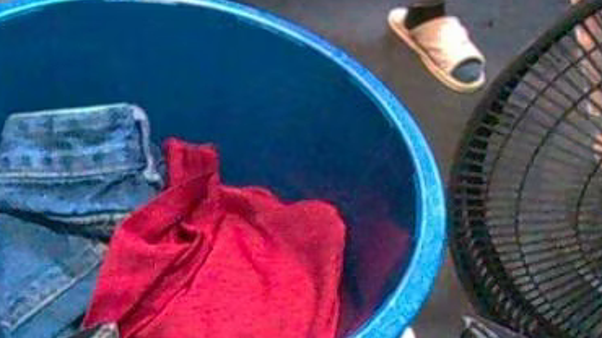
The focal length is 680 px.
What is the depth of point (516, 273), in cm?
53.2
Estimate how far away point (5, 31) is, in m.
0.416
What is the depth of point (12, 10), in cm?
41.5
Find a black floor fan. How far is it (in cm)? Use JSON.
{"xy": [584, 186], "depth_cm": 47.3}
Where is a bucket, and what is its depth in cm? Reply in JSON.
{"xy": [267, 77], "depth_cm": 46.5}
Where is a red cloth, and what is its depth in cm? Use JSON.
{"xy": [220, 278], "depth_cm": 45.9}
